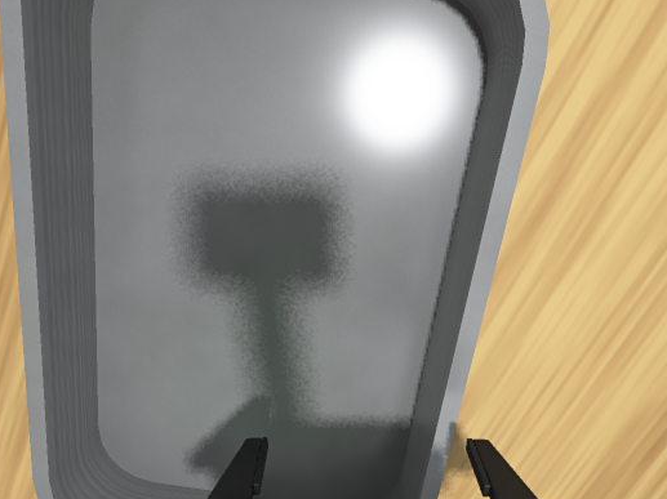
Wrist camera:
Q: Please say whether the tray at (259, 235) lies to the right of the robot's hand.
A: No
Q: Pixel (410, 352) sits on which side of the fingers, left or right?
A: The answer is right.
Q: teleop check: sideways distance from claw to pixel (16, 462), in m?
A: 0.162 meters left to line up with pixel (16, 462).
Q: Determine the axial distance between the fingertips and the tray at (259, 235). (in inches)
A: The tray at (259, 235) is 2.6 inches ahead.
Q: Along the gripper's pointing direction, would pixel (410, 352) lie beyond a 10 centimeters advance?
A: No
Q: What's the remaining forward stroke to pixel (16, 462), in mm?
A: Roughly 60 millimeters ahead of the tips.
